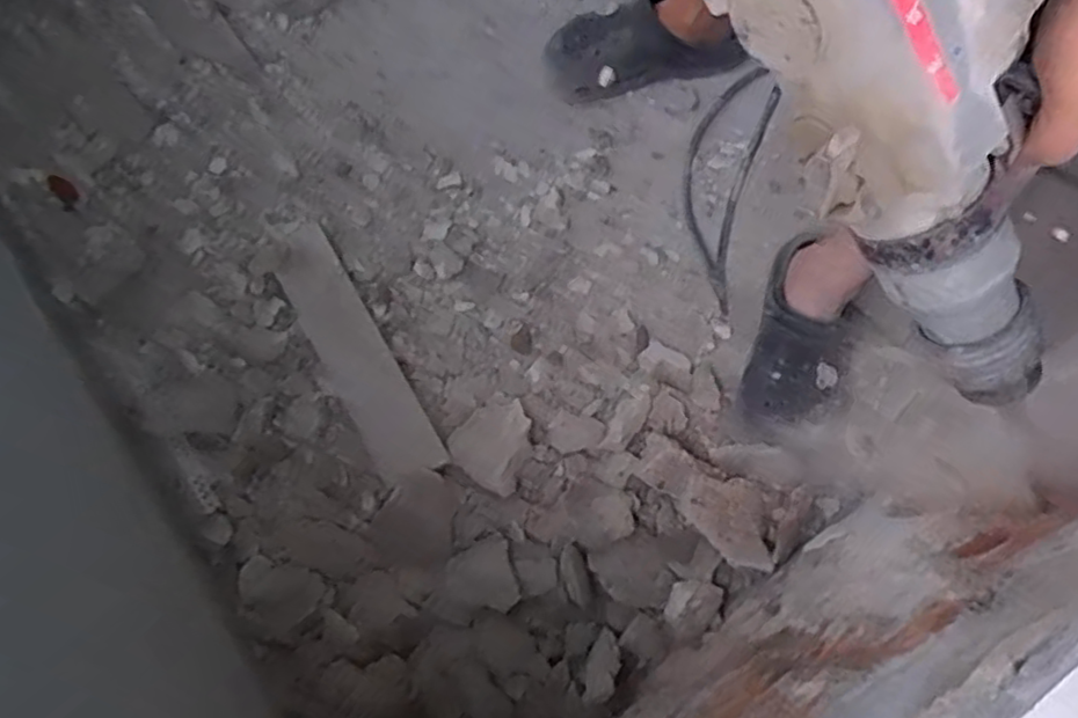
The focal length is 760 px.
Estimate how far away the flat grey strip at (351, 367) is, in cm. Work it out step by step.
Endpoints: (288, 233), (421, 472)
Actual span ≈ 30.2 cm
Span in the image = √((421 - 288)² + (472 - 233)²) = 274 px
Depth = focal length × actual span / span in the image = 760 × 30.2 / 274 = 83.8 cm
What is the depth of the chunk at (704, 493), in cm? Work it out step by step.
Endpoints: (646, 443), (773, 563)
Actual span ≈ 18.1 cm
Span in the image = √((773 - 646)² + (563 - 443)²) = 175 px
Depth = focal length × actual span / span in the image = 760 × 18.1 / 175 = 78.6 cm
